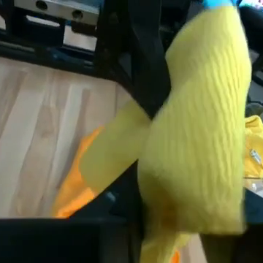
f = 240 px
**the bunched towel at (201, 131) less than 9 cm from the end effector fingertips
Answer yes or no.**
Yes.

